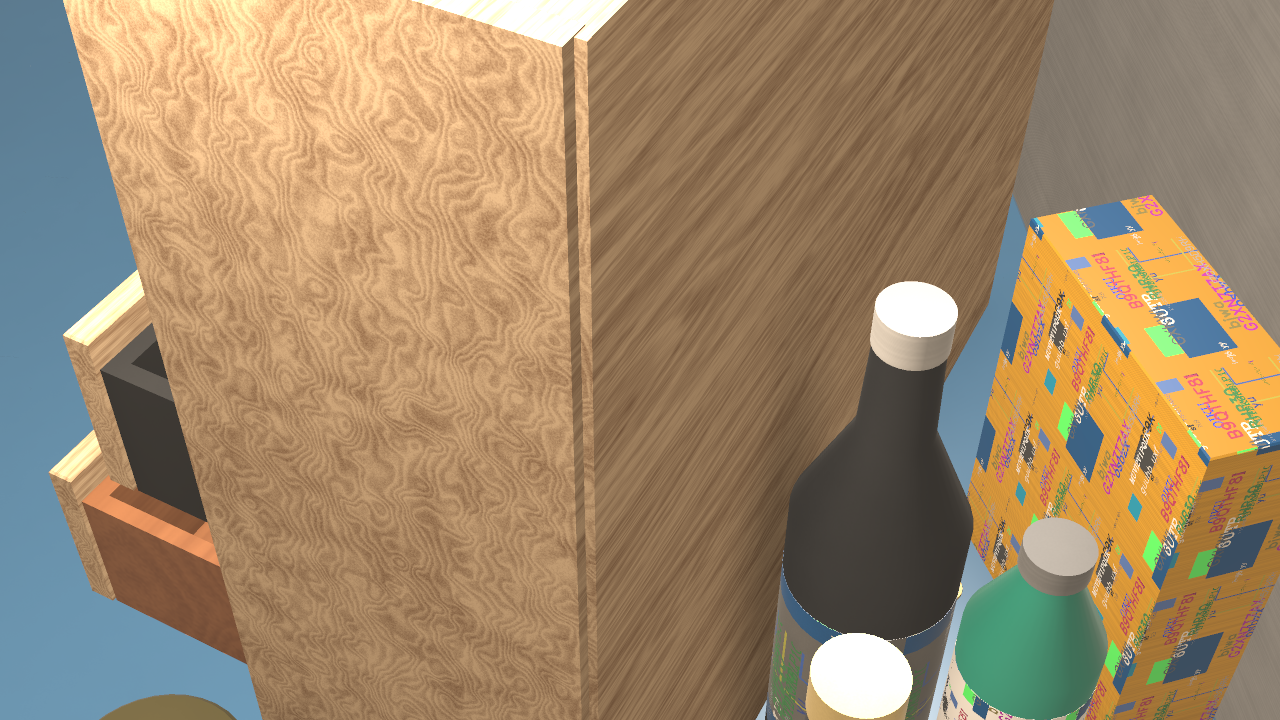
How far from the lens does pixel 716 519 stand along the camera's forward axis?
0.615 metres

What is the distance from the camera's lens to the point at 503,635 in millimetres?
548

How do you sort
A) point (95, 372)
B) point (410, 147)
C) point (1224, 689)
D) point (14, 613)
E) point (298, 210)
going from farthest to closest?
1. point (14, 613)
2. point (1224, 689)
3. point (95, 372)
4. point (298, 210)
5. point (410, 147)

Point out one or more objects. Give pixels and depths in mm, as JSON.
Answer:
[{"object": "bottle", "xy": [879, 514], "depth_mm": 633}]

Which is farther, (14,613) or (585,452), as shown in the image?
(14,613)

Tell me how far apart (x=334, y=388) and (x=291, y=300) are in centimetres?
3.4

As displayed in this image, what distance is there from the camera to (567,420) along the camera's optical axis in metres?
0.454

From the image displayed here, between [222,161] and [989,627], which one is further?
[989,627]

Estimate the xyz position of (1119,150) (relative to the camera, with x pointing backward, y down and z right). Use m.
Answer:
(-1.512, -0.195, 0.447)

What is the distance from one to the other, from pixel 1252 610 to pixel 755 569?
9.27 inches

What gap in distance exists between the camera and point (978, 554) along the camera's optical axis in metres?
0.893

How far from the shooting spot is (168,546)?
672mm

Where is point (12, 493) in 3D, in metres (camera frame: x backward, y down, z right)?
(-0.918, 0.075, -0.355)

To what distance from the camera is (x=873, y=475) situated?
629mm

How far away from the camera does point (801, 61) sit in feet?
1.696

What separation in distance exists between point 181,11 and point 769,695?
0.454m

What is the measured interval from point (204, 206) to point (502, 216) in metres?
0.110

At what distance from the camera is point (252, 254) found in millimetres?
477
